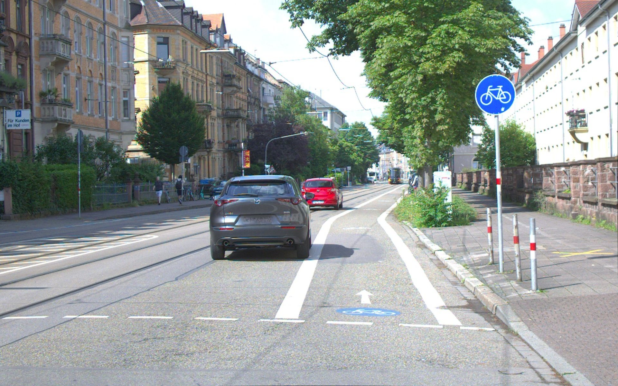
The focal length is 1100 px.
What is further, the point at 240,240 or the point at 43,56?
the point at 43,56

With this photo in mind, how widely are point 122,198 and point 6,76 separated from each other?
9.90 m

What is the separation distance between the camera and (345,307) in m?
12.7

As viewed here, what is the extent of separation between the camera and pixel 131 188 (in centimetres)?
5894

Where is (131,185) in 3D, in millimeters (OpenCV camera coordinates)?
(-10057, -232, 63145)

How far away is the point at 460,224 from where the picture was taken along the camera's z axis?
30.1 metres

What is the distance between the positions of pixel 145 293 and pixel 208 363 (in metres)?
5.56

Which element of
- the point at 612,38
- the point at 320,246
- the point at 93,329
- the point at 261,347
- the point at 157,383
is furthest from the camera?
the point at 612,38

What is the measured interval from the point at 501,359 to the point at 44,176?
37.2m

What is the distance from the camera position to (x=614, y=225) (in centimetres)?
2478

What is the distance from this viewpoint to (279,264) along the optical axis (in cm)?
1862

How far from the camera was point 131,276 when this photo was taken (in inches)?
664

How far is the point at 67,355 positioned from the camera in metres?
9.17

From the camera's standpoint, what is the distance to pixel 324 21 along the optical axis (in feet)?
159

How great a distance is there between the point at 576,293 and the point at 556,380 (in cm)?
472

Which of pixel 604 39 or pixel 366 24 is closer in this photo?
pixel 366 24

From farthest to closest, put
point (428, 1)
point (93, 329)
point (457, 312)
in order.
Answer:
1. point (428, 1)
2. point (457, 312)
3. point (93, 329)

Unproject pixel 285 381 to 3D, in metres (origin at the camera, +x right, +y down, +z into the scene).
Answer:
(-0.16, 1.42, 8.23)

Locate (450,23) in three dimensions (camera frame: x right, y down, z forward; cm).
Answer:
(542, -621, 4168)

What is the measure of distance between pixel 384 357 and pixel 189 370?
1.77m

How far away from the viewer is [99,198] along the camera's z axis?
5267 centimetres

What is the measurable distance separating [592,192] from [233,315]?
741 inches

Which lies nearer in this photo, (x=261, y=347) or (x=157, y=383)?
(x=157, y=383)
